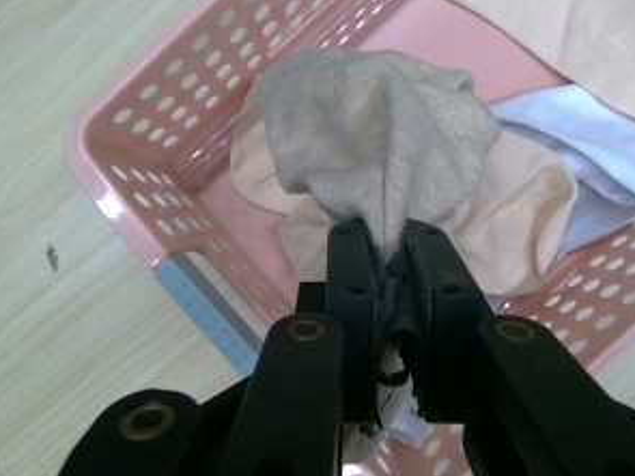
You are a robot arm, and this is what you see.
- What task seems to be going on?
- A gripper is handling soft fabric items at a laundry basket.
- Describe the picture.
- A black gripper holds a grey knitted cloth item over a pink perforated basket containing peach and pale blue fabric, on a light wood-look surface.
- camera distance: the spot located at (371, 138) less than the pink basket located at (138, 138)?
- yep
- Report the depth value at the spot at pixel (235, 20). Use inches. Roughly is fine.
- approximately 8 inches
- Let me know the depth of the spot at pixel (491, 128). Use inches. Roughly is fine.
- approximately 5 inches
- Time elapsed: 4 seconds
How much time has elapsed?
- 4 seconds
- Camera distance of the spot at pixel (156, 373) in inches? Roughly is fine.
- approximately 11 inches
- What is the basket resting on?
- A light wood-look surface
